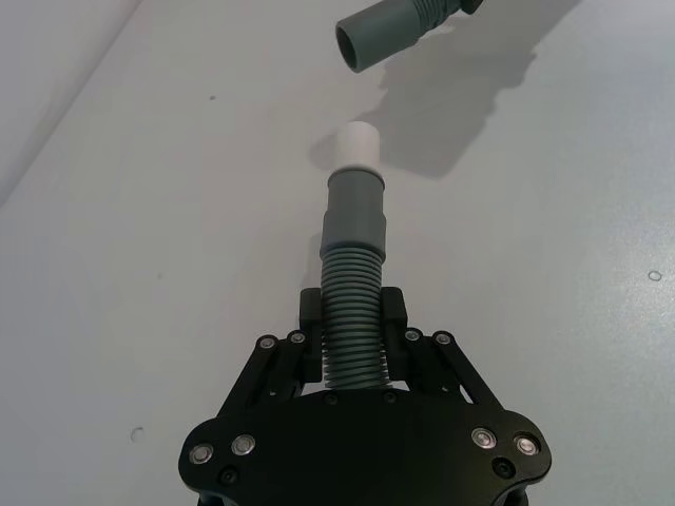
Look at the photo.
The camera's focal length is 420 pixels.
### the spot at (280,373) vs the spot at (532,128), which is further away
the spot at (532,128)

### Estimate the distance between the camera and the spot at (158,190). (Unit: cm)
36.0 centimeters

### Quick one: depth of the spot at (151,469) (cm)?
23.8 centimeters

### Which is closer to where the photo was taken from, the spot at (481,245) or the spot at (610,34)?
the spot at (481,245)

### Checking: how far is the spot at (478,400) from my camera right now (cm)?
12.6 centimeters

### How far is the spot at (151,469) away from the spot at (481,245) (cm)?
23.2 centimeters

